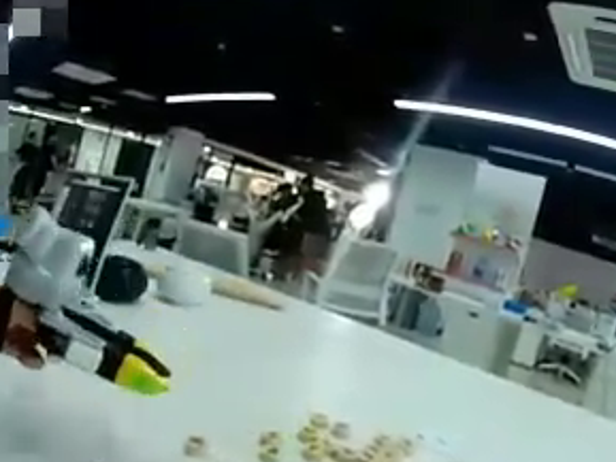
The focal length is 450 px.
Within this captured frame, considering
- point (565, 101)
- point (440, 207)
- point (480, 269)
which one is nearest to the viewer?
point (565, 101)

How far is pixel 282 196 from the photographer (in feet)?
16.839

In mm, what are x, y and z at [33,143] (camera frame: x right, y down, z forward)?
(-3685, -1362, 5146)

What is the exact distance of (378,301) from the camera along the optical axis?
315.8cm

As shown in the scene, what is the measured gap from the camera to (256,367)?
747 millimetres

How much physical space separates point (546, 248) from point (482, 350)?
7.808 feet

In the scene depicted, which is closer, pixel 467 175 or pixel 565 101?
pixel 565 101

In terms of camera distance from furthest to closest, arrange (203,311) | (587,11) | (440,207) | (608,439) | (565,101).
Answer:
(440,207), (565,101), (587,11), (203,311), (608,439)

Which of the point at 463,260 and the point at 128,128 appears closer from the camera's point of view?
the point at 463,260

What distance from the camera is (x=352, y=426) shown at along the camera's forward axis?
0.582 metres

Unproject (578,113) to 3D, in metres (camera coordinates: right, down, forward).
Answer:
(2.200, -1.126, 3.262)

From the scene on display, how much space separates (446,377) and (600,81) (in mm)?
2453

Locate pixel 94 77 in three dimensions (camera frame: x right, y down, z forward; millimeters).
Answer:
(-2927, -2199, 5404)

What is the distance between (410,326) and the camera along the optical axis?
3725mm

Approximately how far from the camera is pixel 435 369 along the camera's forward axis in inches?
38.79

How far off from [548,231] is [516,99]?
208.7 centimetres

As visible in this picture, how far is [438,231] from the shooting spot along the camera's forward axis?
4.903m

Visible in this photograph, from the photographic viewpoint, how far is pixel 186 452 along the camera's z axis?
422 millimetres

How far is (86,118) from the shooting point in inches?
230.06

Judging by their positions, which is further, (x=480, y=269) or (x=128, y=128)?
(x=128, y=128)

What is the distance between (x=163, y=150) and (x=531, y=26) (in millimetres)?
4536

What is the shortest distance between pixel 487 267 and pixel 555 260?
149.3cm

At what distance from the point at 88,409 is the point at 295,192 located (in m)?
4.700
